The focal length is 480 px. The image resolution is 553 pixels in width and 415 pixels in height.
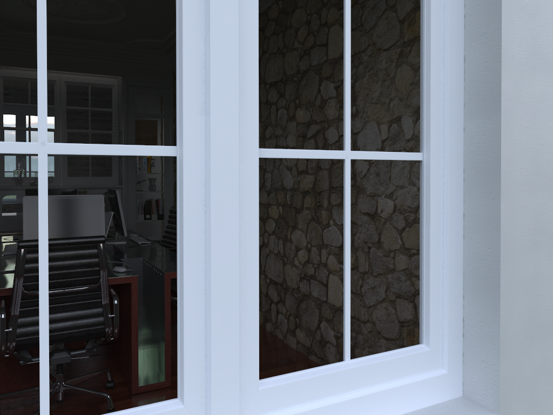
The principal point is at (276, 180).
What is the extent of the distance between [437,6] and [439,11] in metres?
0.02

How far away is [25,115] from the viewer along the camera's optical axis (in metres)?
6.19

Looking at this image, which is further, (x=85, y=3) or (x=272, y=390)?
(x=85, y=3)

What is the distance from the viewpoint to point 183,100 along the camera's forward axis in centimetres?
105

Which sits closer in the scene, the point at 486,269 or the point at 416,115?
the point at 486,269

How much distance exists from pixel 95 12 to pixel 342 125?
3.14 m

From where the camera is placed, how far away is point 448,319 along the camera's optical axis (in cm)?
141

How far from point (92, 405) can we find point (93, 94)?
4.75 meters

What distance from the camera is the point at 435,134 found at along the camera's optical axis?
1398 mm

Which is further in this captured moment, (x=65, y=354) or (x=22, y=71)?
(x=22, y=71)

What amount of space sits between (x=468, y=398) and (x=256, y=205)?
2.95 feet

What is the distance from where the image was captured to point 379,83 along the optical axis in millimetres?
2802

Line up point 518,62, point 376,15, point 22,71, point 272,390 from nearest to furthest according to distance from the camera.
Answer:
point 272,390 < point 518,62 < point 376,15 < point 22,71

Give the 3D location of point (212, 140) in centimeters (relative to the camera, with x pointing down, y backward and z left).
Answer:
(-9, -106, 14)

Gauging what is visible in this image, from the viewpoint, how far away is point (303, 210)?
3.57m

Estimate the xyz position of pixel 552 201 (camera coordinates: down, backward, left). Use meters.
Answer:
(0.08, -1.85, -1.07)

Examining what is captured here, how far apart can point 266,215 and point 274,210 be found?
164 mm

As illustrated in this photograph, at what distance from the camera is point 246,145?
1.12 metres

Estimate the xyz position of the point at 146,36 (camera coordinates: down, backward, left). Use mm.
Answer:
(-1723, -5714, 1558)

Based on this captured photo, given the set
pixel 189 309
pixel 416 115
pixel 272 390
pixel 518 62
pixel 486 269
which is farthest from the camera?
pixel 416 115

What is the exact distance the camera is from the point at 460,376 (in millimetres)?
1436

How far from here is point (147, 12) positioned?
4874mm

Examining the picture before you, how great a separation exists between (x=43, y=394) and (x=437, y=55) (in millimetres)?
1300
